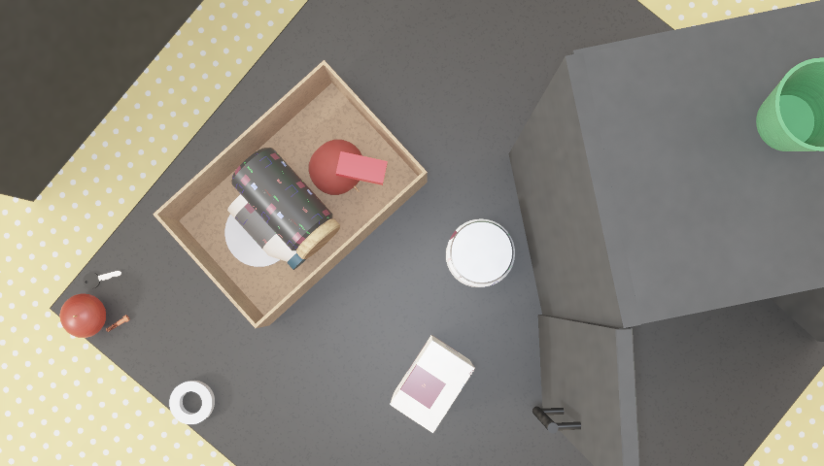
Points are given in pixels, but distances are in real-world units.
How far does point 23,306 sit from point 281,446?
2.963 ft

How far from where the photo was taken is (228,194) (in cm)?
146.1

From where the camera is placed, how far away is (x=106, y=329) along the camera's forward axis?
1449mm

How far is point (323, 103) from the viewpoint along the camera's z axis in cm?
146.7

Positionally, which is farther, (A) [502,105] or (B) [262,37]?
(B) [262,37]

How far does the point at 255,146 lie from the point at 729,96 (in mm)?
751

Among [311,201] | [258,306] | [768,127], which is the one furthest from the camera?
[258,306]

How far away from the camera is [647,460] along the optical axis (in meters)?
1.434

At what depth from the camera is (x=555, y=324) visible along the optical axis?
1.251 meters

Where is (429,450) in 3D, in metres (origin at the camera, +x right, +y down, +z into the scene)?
(0.025, 0.304, 1.439)

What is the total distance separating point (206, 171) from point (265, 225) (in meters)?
0.111

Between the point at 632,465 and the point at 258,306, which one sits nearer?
the point at 632,465

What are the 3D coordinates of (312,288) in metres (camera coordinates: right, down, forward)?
(-0.140, 0.079, 1.455)

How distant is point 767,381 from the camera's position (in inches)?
56.61

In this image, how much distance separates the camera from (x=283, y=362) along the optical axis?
144.9 centimetres

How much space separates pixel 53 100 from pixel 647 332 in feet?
3.684

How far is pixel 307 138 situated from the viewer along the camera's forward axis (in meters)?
1.465
